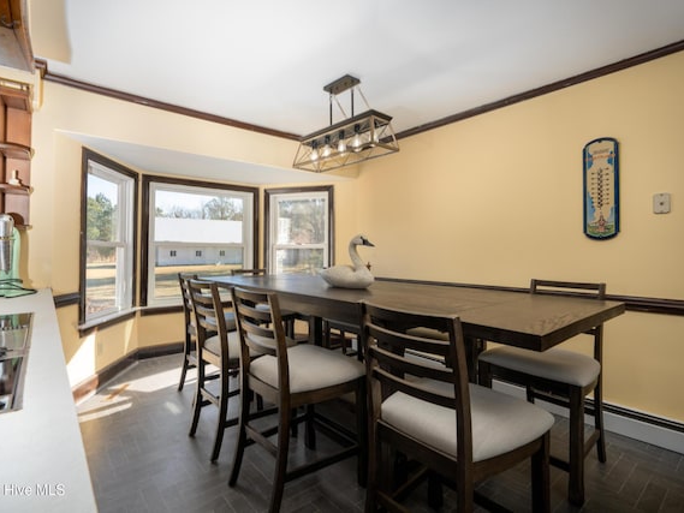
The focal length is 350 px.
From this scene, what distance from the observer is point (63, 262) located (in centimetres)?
258

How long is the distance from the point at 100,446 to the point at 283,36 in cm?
269

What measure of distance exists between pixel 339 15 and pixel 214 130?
5.98 feet

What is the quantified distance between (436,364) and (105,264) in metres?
3.16

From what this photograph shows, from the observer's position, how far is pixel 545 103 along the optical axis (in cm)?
273

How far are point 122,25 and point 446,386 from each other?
256cm

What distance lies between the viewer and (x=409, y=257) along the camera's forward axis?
12.3 ft

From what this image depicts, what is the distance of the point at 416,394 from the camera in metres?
1.14

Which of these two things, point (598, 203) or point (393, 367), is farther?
point (598, 203)

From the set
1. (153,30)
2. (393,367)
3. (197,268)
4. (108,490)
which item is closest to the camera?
(393,367)

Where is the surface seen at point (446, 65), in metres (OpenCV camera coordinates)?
(0.72, -1.33, 2.45)

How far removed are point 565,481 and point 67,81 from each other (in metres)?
4.05

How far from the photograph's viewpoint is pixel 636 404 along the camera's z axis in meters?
2.30

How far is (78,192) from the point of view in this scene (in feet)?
8.97

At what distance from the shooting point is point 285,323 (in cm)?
284

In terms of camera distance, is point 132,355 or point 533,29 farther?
point 132,355

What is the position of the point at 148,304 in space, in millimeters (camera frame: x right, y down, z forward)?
(-2057, 511, 3735)

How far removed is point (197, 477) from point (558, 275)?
8.91ft

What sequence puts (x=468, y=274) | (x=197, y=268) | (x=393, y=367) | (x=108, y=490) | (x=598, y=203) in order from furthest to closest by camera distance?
(x=197, y=268), (x=468, y=274), (x=598, y=203), (x=108, y=490), (x=393, y=367)

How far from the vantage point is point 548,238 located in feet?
8.95

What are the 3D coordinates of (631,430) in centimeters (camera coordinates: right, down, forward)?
(187, 112, 228)

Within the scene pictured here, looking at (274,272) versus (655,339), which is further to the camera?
(274,272)

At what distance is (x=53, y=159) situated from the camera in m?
2.48
